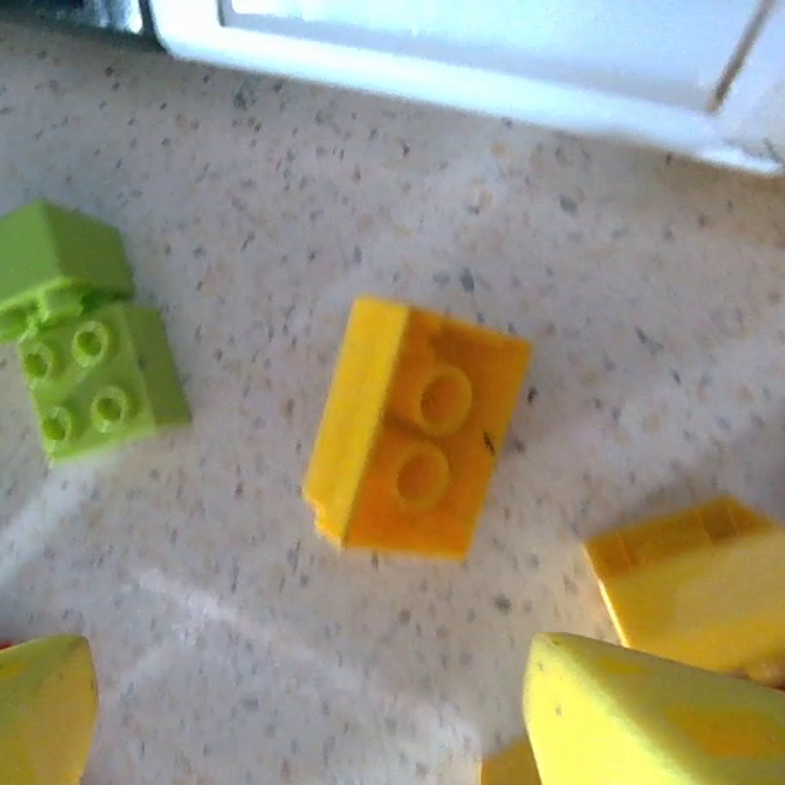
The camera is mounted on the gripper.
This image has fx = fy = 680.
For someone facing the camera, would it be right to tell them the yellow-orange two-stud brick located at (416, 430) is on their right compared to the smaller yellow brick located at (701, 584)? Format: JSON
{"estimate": "yes"}
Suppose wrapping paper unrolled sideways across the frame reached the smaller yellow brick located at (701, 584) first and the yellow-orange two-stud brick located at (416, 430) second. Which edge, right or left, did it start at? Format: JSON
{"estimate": "right"}
